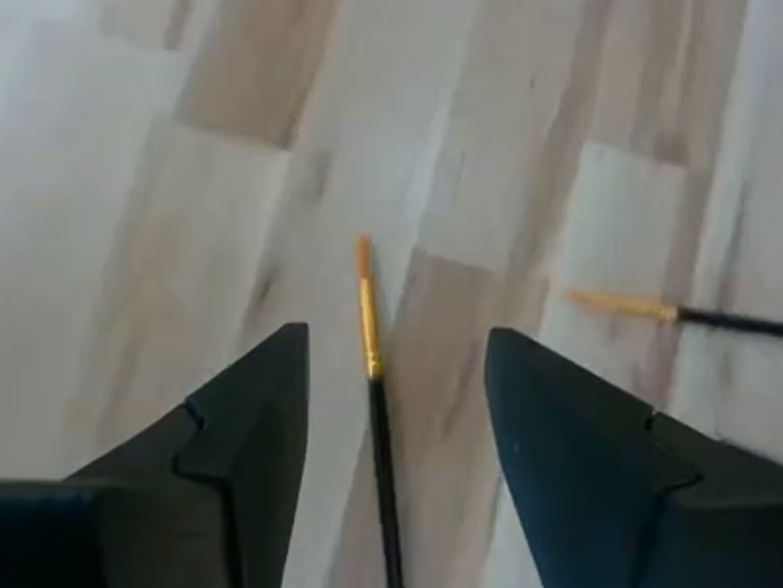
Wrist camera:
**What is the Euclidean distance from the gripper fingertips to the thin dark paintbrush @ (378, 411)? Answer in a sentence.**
Measured at the fingertips, my distance to the thin dark paintbrush @ (378, 411) is 84mm.

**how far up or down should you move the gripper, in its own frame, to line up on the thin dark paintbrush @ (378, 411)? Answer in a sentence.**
The up/down offset of the thin dark paintbrush @ (378, 411) from the tool axis, in the gripper frame, is 53mm down.

